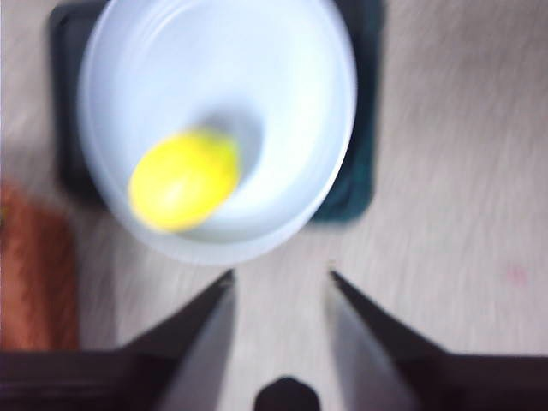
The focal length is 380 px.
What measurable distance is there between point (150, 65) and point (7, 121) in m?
0.181

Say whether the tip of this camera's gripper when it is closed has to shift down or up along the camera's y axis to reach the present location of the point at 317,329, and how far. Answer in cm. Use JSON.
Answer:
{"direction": "down", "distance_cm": 5.8}

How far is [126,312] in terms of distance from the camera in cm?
33.6

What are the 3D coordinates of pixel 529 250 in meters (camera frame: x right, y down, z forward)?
(0.139, 0.026, 0.217)

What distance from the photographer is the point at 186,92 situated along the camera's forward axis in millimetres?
271

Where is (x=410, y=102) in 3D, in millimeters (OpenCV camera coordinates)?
(77, -60, 229)

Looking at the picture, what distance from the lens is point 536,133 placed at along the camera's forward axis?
0.208 metres

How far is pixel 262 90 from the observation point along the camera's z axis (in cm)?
25.0

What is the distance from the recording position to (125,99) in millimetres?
282

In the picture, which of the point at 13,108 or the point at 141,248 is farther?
the point at 13,108

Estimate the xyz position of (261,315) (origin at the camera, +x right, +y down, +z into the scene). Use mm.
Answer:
(-14, 83, 287)

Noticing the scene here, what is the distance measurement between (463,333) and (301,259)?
0.360 feet

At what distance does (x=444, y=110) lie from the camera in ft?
0.730

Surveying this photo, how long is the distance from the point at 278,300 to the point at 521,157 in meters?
0.177

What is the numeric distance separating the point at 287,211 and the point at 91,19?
0.219 metres

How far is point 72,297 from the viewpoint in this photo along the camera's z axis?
334mm

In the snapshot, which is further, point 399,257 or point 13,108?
point 13,108

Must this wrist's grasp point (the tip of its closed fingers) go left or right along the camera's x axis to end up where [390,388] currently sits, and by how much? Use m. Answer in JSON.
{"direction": "right", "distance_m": 0.021}

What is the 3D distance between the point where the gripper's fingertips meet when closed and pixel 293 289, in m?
0.155

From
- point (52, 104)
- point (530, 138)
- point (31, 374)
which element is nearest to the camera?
point (31, 374)

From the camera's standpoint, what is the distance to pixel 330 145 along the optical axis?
22.6cm

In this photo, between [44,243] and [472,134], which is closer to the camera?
[472,134]

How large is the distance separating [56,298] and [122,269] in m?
0.052

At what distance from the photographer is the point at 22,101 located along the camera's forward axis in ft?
1.136

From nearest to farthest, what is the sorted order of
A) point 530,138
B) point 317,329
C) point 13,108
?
point 530,138 < point 317,329 < point 13,108

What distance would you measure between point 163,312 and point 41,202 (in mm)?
155

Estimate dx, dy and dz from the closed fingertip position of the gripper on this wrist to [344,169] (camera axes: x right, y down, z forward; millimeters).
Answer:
(39, -52, 120)
